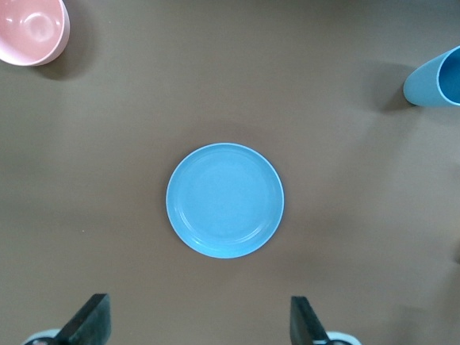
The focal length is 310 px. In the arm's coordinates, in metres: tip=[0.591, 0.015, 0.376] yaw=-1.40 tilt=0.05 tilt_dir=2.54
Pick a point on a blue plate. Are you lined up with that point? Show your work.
Blue plate: at (225, 197)
Going straight down, the gripper lands at: (221, 193)
Error right in the image ≈ 0.007 m
Error up in the image ≈ -0.007 m
Image right, in the arm's axes = (cos(yaw), sin(yaw)) = (cos(-1.40), sin(-1.40)) = (0.170, -0.985)
Image up, in the arm's axes = (-sin(yaw), cos(yaw)) = (0.985, 0.170)
Move = error right × image right + error up × image up = 0.007 × (0.170, -0.985) + (-0.007) × (0.985, 0.170) = (-0.006, -0.008) m
Target = tip + move = (0.591, 0.015) + (-0.006, -0.008) = (0.585, 0.007) m
Distance to move = √((-0.006)² + (-0.008)²) = 0.010 m
Lined up (within 0.02 m)? 0.010 < 0.02, so yes
